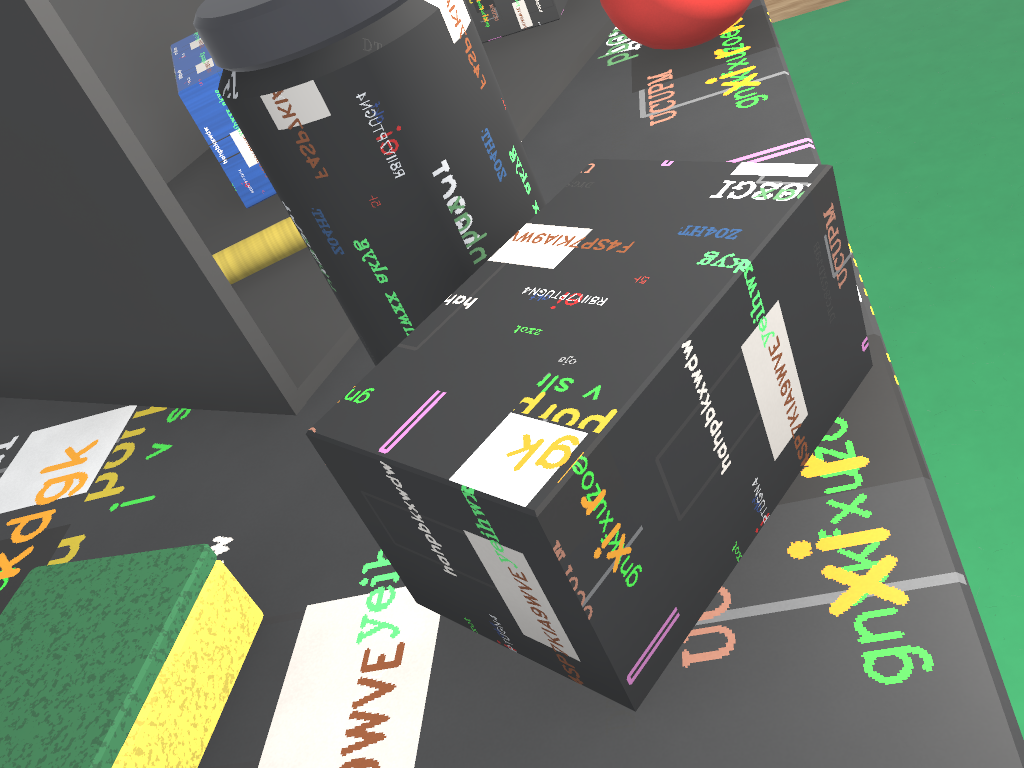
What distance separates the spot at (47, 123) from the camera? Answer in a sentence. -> The spot at (47, 123) is at a depth of 32.1 centimeters.
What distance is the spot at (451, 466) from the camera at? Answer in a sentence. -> The depth of the spot at (451, 466) is 20.8 centimeters.
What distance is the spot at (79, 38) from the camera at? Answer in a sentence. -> Relative to the camera, the spot at (79, 38) sits at a depth of 58.8 centimeters.
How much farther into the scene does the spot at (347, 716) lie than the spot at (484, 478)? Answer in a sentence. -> Relative to the camera, the spot at (347, 716) is deeper than the spot at (484, 478) by 5.4 centimeters.
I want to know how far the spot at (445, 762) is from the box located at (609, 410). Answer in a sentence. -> Taking depth into account, the spot at (445, 762) and the box located at (609, 410) are 9.6 centimeters apart.
